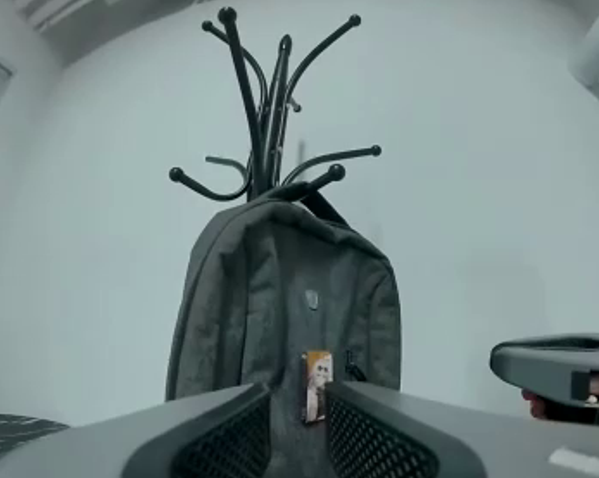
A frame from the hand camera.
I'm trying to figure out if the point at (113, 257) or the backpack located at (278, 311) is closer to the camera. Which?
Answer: That's the backpack located at (278, 311).
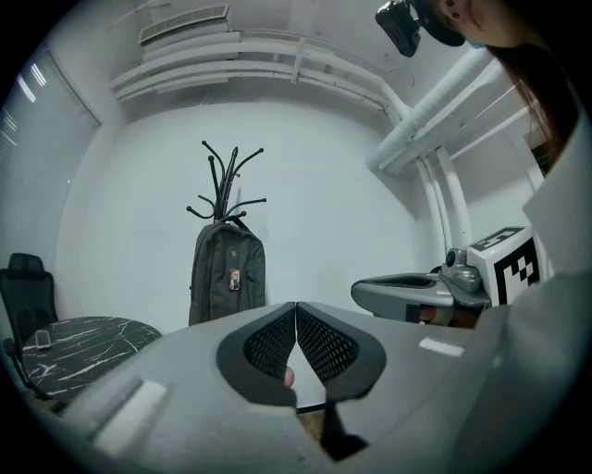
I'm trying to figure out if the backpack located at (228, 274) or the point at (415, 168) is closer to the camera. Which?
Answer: That's the backpack located at (228, 274).
